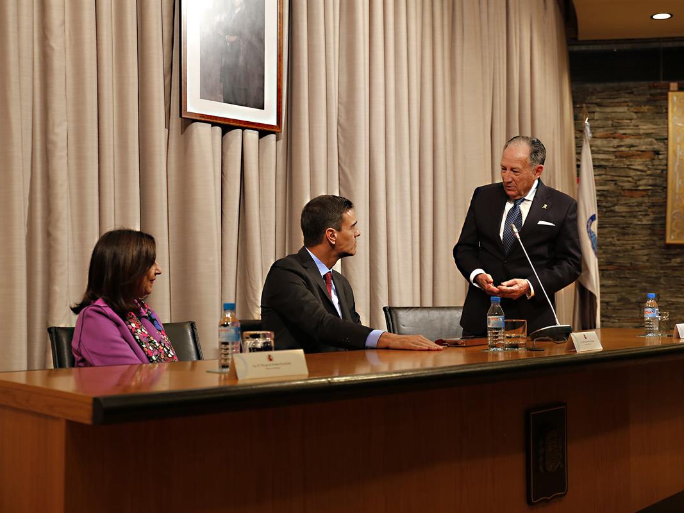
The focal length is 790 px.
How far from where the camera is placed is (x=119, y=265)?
2.17m

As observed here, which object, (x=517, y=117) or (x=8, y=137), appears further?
(x=517, y=117)

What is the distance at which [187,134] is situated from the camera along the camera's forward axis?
3342 millimetres

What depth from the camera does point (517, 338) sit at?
7.94 ft

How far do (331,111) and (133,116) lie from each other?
1178mm

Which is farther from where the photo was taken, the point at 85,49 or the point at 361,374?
the point at 85,49

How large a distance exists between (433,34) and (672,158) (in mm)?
3396

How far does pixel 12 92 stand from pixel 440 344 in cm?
169

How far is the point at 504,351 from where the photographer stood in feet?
7.49

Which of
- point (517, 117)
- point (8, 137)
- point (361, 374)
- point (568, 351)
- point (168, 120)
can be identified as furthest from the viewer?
point (517, 117)

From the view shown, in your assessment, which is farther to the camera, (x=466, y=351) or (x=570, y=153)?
(x=570, y=153)

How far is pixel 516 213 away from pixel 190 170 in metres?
1.35

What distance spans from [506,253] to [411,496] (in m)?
1.32

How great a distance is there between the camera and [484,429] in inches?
84.8

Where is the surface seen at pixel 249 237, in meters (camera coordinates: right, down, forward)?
(-0.41, -0.09, 3.58)

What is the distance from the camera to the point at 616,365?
2.30 m

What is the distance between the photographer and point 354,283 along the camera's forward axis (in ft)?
13.3

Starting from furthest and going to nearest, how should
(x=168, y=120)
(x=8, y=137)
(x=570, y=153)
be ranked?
1. (x=570, y=153)
2. (x=168, y=120)
3. (x=8, y=137)

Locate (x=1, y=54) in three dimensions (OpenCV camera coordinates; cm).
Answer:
(-117, -69, 274)

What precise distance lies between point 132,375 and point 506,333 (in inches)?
48.4

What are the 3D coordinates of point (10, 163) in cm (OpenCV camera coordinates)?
(-114, -32, 274)

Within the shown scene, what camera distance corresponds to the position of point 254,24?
3.60 metres

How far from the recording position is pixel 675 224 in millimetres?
7071
